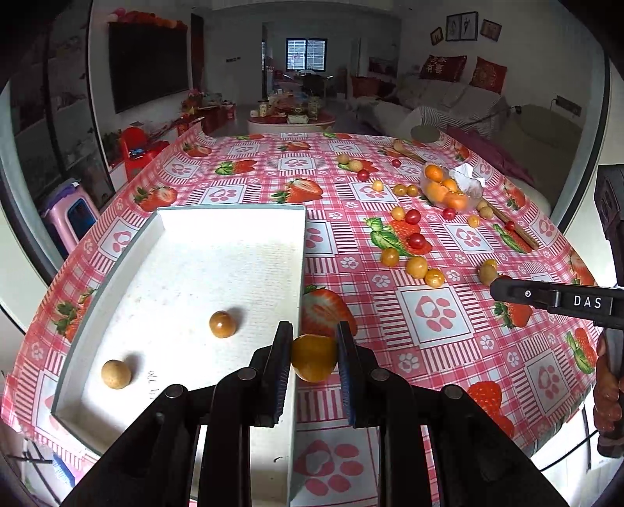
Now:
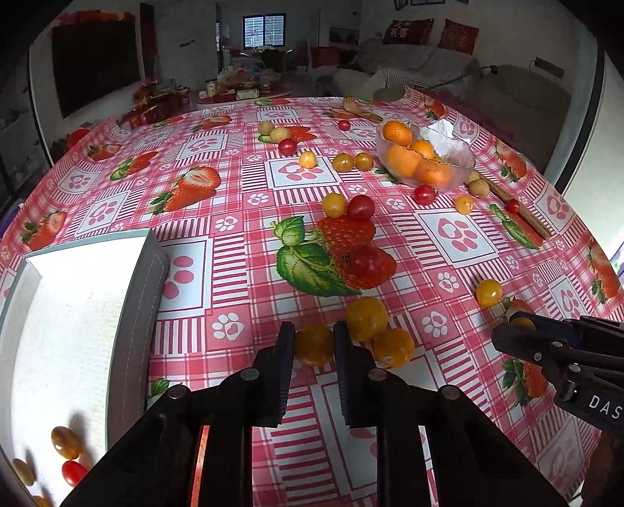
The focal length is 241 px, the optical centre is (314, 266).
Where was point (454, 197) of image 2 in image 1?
[467, 216]
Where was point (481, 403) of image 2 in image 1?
[481, 317]
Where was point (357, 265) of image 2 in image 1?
[413, 242]
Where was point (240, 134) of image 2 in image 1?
[322, 159]
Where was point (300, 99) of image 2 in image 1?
[358, 136]
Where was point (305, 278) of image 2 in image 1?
[387, 246]
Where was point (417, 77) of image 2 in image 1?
[450, 116]
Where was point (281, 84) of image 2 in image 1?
[325, 111]
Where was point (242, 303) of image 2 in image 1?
[355, 253]
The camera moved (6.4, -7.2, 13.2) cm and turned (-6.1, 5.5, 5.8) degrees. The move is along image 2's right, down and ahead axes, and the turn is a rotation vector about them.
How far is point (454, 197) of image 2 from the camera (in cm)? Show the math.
In image 1: (467, 216)
Lens distortion: too large to triangulate
Depth ≈ 24.1 cm
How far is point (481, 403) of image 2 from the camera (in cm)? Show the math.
In image 1: (481, 317)
Lens distortion: too large to triangulate
Depth ≈ 10.4 cm
